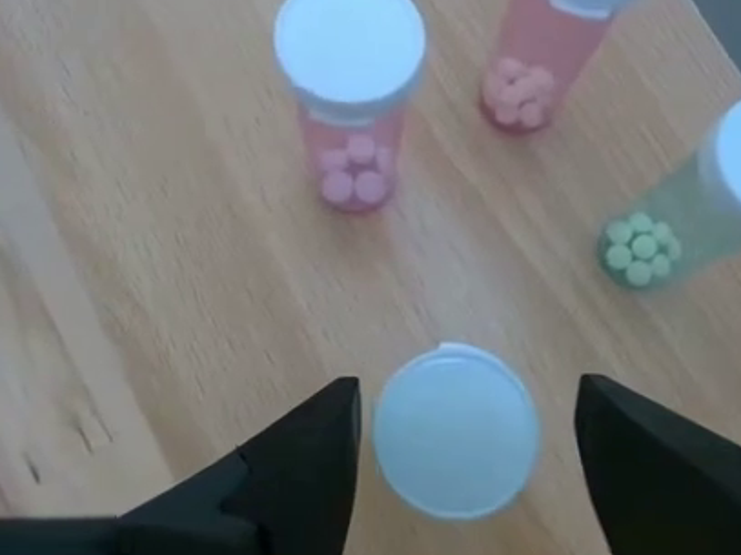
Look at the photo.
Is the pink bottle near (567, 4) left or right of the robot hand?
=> right
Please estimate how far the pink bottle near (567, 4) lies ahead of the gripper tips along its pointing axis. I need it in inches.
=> 1.2 inches
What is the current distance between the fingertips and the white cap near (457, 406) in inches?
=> 0.7 inches
